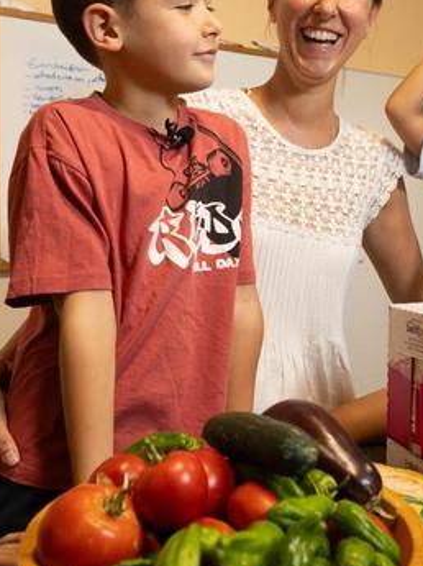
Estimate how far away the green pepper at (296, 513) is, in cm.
44.1
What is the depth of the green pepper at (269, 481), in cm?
49.1
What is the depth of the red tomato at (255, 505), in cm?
47.2
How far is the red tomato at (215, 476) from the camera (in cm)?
49.1
